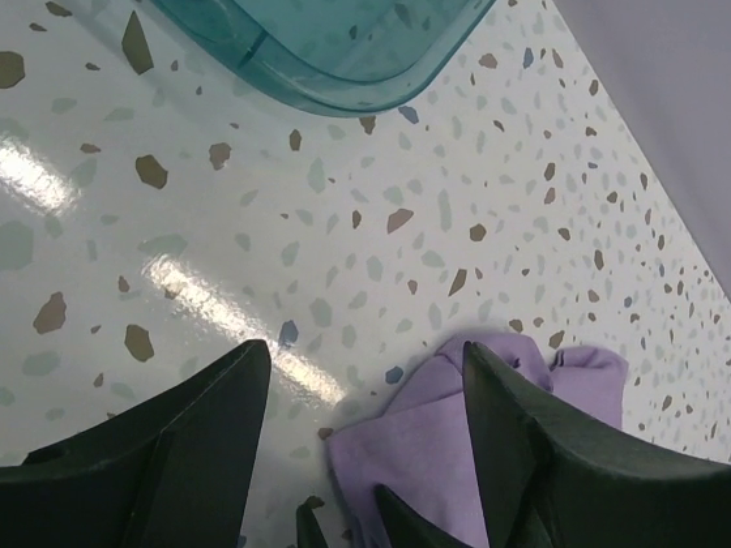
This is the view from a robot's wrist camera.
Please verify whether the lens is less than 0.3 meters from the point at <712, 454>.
no
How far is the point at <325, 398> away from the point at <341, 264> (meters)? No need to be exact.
0.09 meters
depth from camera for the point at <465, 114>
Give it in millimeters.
403 millimeters
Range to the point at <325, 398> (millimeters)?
336 millimeters
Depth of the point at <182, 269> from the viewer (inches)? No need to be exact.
11 inches
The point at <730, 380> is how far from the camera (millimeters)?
677 millimeters
